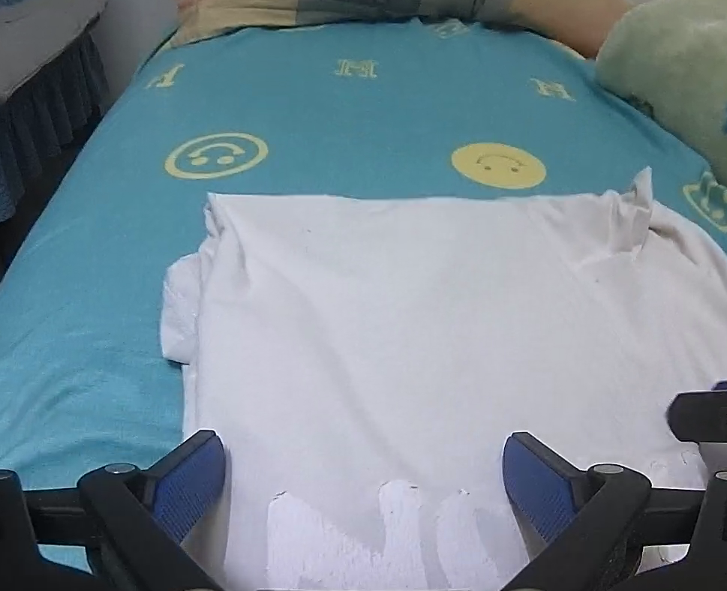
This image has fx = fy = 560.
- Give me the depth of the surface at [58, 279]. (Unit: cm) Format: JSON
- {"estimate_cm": 28.5}
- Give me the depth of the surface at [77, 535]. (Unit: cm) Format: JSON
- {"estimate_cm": 8.4}
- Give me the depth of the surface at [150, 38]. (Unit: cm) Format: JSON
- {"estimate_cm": 105.2}
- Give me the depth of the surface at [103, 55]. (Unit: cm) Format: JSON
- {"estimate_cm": 106.2}
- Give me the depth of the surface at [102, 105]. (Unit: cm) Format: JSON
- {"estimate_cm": 95.1}
